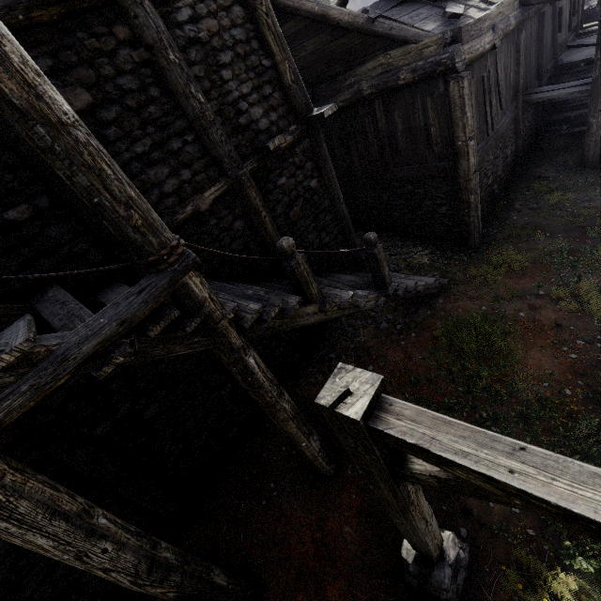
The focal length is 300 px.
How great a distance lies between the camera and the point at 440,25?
732cm

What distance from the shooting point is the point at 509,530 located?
14.8 feet

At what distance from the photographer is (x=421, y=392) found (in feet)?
21.6

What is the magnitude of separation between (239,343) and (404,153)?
8.10 metres

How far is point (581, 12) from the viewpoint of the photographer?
15.5 m

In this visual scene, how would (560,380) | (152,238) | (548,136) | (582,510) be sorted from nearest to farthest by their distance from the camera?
(582,510)
(152,238)
(560,380)
(548,136)

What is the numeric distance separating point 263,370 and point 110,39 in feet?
16.9

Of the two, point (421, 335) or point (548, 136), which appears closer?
point (421, 335)

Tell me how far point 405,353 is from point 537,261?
14.9 ft

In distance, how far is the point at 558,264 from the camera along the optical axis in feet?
25.8

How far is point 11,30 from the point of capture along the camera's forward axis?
11.6ft

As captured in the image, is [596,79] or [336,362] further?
[596,79]

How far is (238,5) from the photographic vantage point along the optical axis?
5.46 metres

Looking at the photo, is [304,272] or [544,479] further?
[304,272]

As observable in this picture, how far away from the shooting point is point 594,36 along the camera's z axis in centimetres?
1391

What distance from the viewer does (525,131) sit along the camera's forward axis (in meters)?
11.6

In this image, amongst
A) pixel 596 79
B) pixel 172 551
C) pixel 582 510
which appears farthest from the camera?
pixel 596 79

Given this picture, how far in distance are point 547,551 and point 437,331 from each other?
168 inches

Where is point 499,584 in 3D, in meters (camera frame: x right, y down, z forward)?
(2.74, 3.91, 4.14)

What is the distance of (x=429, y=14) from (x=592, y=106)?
20.4 ft

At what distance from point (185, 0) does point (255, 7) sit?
1.38m

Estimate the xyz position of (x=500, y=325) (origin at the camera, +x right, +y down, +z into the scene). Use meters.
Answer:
(4.77, 0.59, 7.16)

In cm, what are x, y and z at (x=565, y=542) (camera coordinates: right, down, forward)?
(367, 334, 416)
